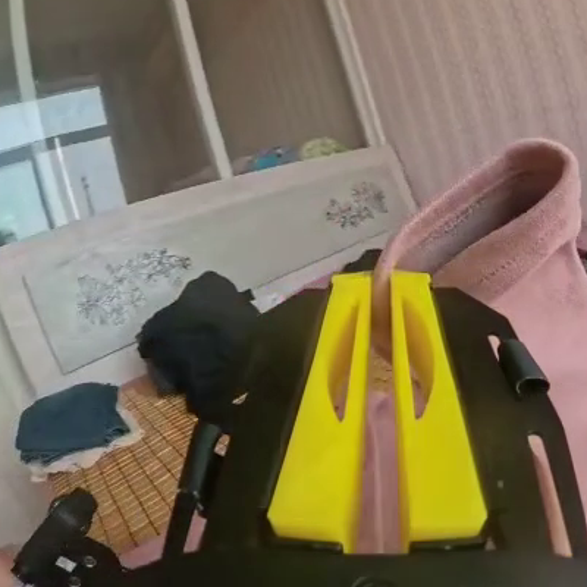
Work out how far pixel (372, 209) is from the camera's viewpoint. ~205cm
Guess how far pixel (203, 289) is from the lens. ~120cm
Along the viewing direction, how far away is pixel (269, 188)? ~177cm
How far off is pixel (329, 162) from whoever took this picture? ~195cm
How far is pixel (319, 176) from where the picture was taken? ~191cm
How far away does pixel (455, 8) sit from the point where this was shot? ~158cm
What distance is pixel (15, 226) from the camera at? ~135cm
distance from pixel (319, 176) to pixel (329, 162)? ~11cm
